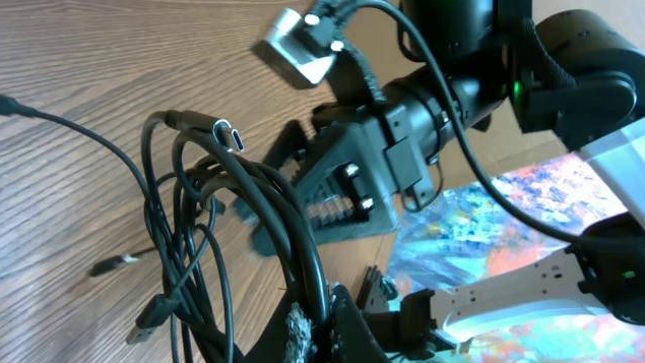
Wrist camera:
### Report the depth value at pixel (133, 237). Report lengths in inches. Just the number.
13.1

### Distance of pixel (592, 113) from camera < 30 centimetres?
Yes.

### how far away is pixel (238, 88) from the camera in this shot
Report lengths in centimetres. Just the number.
54.1

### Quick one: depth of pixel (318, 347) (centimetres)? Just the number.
7.2

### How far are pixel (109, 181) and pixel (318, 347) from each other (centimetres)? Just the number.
33.8

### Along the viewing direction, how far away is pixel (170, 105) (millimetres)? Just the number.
420

